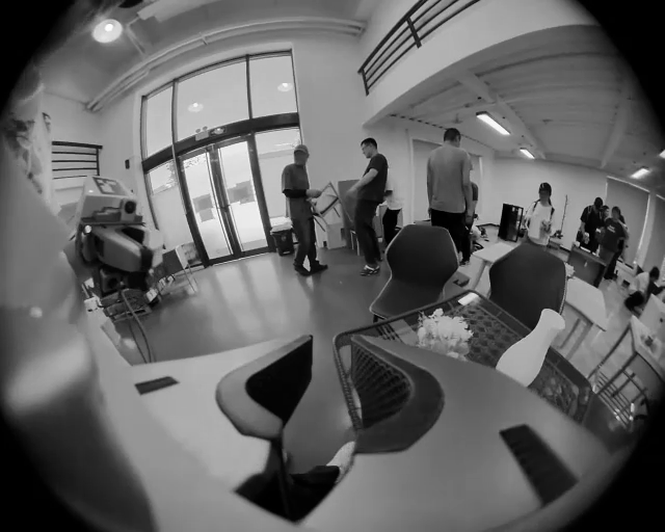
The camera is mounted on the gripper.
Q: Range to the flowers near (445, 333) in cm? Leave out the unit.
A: 30.6
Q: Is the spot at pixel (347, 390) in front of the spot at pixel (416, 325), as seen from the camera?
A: yes
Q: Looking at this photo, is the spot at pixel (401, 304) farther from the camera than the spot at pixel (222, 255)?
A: no
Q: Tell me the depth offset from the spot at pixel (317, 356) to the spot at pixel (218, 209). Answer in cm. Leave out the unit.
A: 146.2
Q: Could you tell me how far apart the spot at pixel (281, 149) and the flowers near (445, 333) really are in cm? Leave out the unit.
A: 361.5
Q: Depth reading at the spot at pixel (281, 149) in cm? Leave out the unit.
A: 266.0
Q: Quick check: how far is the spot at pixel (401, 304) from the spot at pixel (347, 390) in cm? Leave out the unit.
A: 68.5
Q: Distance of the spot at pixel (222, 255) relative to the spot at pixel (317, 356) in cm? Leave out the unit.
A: 306.5
